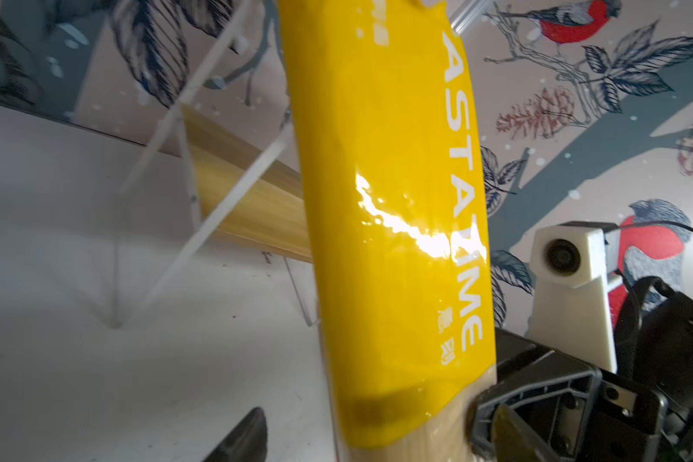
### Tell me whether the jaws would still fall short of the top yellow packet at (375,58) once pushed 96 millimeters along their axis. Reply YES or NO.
NO

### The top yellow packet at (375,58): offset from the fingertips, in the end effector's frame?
1 millimeter to the right, then 98 millimeters up, then 44 millimeters forward

